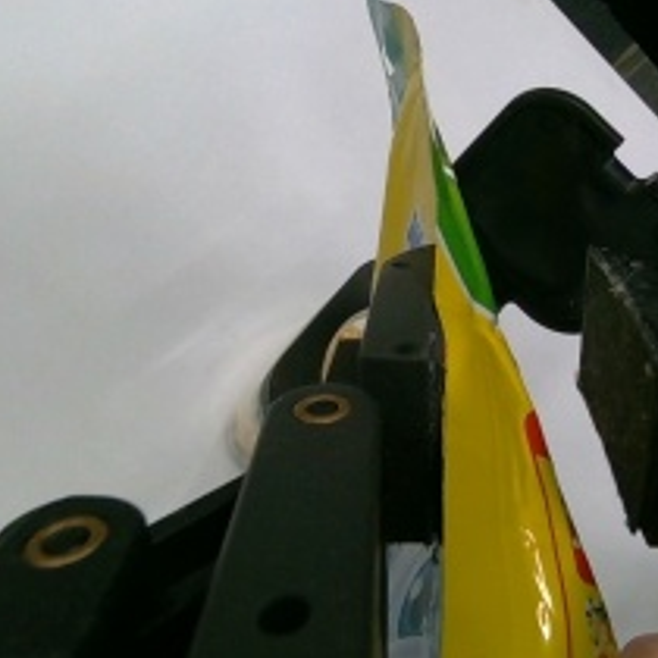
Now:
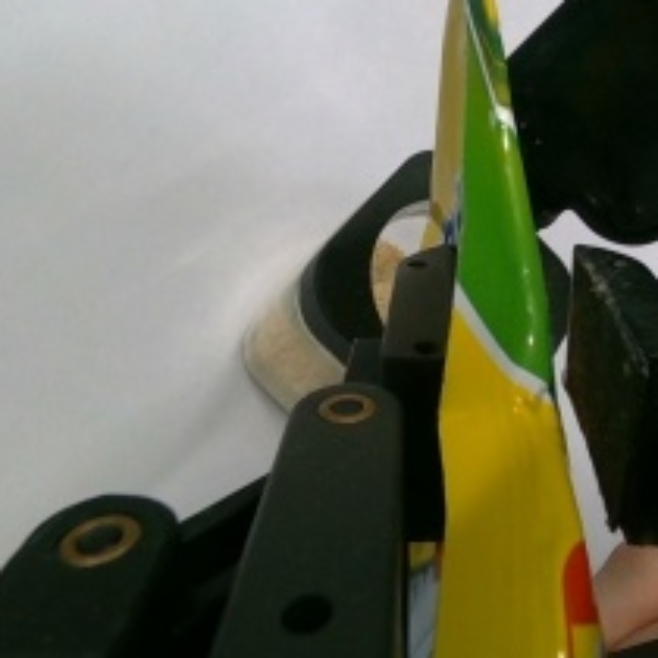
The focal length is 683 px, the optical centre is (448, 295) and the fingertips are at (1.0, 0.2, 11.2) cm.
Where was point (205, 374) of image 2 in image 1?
[194, 458]
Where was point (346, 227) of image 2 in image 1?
[312, 324]
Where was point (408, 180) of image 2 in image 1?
[358, 287]
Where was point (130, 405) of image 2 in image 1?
[125, 491]
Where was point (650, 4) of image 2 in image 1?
[555, 135]
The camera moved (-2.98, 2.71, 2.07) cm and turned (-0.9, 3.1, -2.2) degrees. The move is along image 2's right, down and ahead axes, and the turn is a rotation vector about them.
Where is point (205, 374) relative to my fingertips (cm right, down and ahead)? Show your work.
In image 1: (194, 458)
Lens distortion: small
With the camera's turn undone = (194, 458) rotated by (0.9, -3.1, 2.2) degrees = (146, 439)
Parallax in y = 439 - 374 = 65 px
Pixels from centre = 439 - 295 = 144 px
Depth = (focal length * move down - pixels from centre * move ahead) / parallax = (683 * 2.71 - 144 * 2.07) / 65 = (1850.93 - 298.08) / 65 = 1552.85 / 65 = 23.9 cm
Right of the camera = (x - centre x) * depth / focal length = (205 - 448) * 23.9 / 683 = -8.5 cm
Down from the camera = (y - centre y) * depth / focal length = (374 - 295) * 23.9 / 683 = 2.8 cm
Offset = (right, down, depth) - fingertips = (-8.5, 2.8, 23.9) - (1.0, 0.2, 11.2) = (-9.5, 2.6, 12.7) cm
Between the fingers? no
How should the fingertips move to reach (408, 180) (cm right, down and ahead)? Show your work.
In image 1: (358, 287)
Lens distortion: small
With the camera's turn undone = (358, 287) rotated by (0.9, -3.1, 2.2) degrees = (321, 272)
Parallax in y = 272 - 180 = 92 px
Pixels from centre = 272 - 295 = -23 px
Depth = (focal length * move down - pixels from centre * move ahead) / parallax = (683 * 2.71 - (-23) * 2.07) / 92 = (1850.93 - (-47.61)) / 92 = 1898.54 / 92 = 20.6 cm
Right of the camera = (x - centre x) * depth / focal length = (408 - 448) * 20.6 / 683 = -1.2 cm
Down from the camera = (y - centre y) * depth / focal length = (180 - 295) * 20.6 / 683 = -3.5 cm
Offset = (right, down, depth) - fingertips = (-1.2, -3.5, 20.6) - (1.0, 0.2, 11.2) = (-2.2, -3.7, 9.4) cm
Between the fingers? no
